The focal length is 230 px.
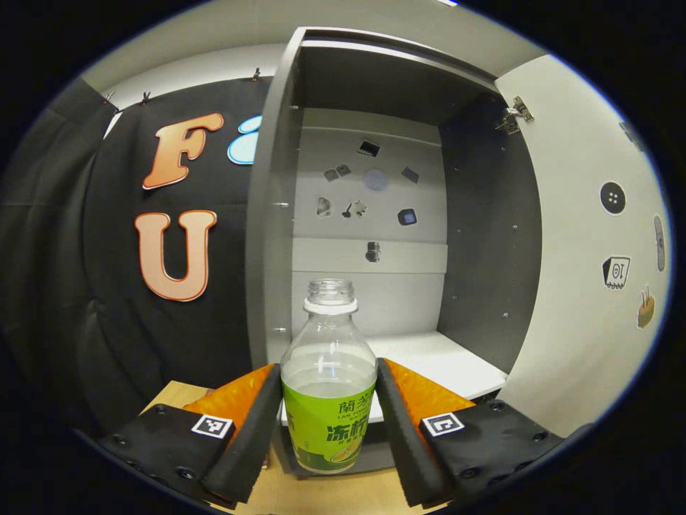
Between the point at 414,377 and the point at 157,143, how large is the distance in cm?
103.0

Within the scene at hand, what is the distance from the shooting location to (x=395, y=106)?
441mm

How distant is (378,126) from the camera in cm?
49.7

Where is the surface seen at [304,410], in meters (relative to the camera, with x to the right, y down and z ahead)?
(-0.021, 0.102, 0.105)

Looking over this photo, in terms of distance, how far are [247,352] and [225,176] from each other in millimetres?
653

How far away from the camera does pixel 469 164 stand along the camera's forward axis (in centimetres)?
41.7

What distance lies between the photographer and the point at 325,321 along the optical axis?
0.127 m

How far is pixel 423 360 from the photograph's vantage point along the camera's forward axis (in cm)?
36.1

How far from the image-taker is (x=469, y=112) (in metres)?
0.365

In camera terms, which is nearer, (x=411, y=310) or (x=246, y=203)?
(x=411, y=310)

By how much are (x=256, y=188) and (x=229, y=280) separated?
21.66 inches

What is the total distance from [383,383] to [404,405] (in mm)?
30

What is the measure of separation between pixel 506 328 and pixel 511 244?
16.1cm

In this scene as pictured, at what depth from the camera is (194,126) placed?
0.571 meters

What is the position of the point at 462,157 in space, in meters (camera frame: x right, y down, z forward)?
(0.285, -0.264, 0.437)

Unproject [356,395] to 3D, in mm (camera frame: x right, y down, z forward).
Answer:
(9, 88, 106)

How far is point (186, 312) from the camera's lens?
60.8 centimetres

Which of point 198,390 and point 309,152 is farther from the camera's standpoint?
point 198,390

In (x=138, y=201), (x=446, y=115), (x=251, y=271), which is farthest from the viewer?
(x=138, y=201)

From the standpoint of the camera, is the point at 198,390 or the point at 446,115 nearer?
the point at 446,115

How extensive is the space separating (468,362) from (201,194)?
0.845m

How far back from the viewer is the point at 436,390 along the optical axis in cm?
9.4

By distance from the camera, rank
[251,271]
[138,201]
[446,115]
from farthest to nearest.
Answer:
[138,201] > [446,115] > [251,271]
